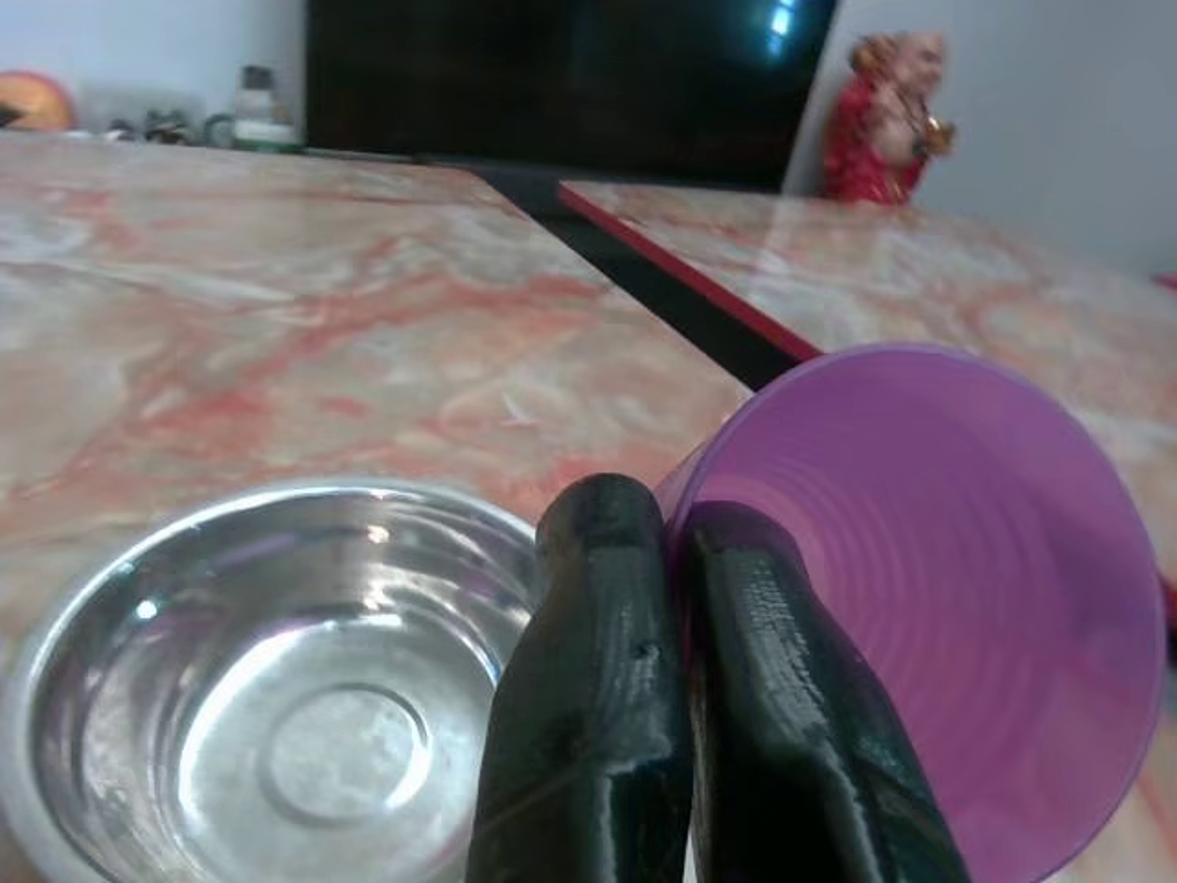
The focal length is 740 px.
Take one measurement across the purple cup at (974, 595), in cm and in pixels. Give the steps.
Physical size ≈ 7.3 cm
Endpoints: (776, 382), (1137, 770)
Apparent size = √((1137 − 776)² + (770 − 382)²) = 530 px
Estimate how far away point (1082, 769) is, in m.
0.105
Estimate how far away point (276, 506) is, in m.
0.234
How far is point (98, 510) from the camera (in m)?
0.283
